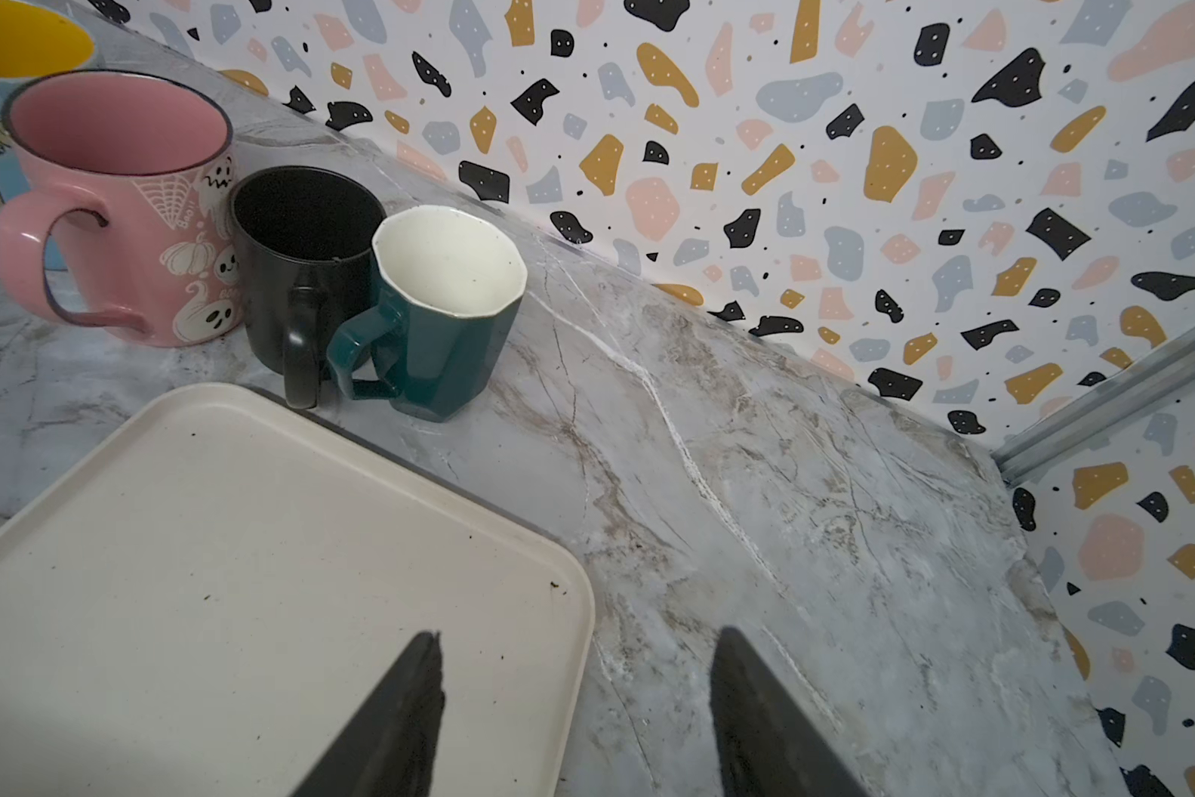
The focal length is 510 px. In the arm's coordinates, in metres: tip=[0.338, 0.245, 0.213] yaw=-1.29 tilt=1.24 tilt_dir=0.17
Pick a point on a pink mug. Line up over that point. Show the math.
Pink mug: at (124, 141)
Spot straight below the gripper: (441, 787)
Offset right in the picture ≈ -0.231 m
Offset up in the picture ≈ 0.254 m
Picture right, in the arm's axes = (cos(yaw), sin(yaw)) = (cos(-1.29), sin(-1.29)) = (0.277, -0.961)
Picture up, in the arm's axes = (-sin(yaw), cos(yaw)) = (0.961, 0.277)
Move = offset right × picture right + offset up × picture up = -0.231 × (0.277, -0.961) + 0.254 × (0.961, 0.277) = (0.180, 0.292) m
Goal = tip + move = (0.338, 0.245) + (0.180, 0.292) = (0.518, 0.537) m
Distance to move = √(0.180² + 0.292²) = 0.343 m
Lined up before the move (within 0.02 m)? 0.343 ≥ 0.02, so no
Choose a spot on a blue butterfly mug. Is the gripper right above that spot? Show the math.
Blue butterfly mug: at (3, 35)
Spot straight below the gripper: (441, 787)
Offset right in the picture ≈ -0.305 m
Offset up in the picture ≈ 0.293 m
Picture right, in the arm's axes = (cos(yaw), sin(yaw)) = (cos(-1.29), sin(-1.29)) = (0.277, -0.961)
Picture up, in the arm's axes = (-sin(yaw), cos(yaw)) = (0.961, 0.277)
Move = offset right × picture right + offset up × picture up = -0.305 × (0.277, -0.961) + 0.293 × (0.961, 0.277) = (0.197, 0.374) m
Goal = tip + move = (0.338, 0.245) + (0.197, 0.374) = (0.535, 0.619) m
Distance to move = √(0.197² + 0.374²) = 0.423 m
Lined up (within 0.02 m)? 0.423 ≥ 0.02, so no
